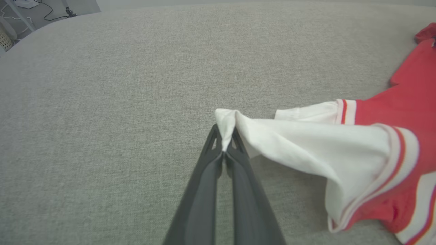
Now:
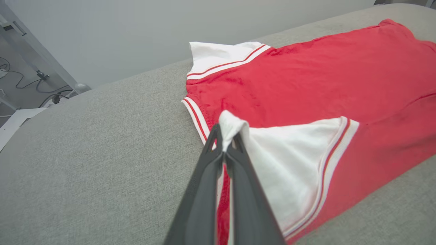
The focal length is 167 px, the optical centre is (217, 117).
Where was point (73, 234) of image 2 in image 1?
[63, 107]
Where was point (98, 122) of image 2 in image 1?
[115, 29]
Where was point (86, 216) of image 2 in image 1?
[80, 95]
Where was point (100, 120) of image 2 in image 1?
[118, 27]
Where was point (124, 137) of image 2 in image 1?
[137, 42]
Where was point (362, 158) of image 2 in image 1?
[385, 108]
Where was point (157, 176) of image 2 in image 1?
[161, 77]
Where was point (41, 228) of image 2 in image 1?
[33, 98]
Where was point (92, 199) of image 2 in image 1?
[90, 83]
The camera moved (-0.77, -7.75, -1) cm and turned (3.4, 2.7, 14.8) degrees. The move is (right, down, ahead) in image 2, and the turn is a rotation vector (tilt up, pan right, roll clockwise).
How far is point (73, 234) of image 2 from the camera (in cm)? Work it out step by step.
Match in image 1: (63, 107)
Lens distortion: too large to triangulate
Depth ≈ 15.3 cm
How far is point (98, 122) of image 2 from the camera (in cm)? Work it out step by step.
Match in image 1: (115, 29)
Lens distortion: small
With the camera's turn undone = (115, 29) rotated by (-3.4, -2.7, -14.8) degrees = (88, 68)
Shift in y = 68 − 122 = -54 px
Pixels from centre = 68 − 117 = -49 px
Depth = (focal length × move down − pixels from centre × move ahead) / shift = (167 × (-7.75) − (-49) × (-1)) / (-54) = (-1294.25 − 49) / (-54) = -1343.25 / (-54) = 24.9 cm
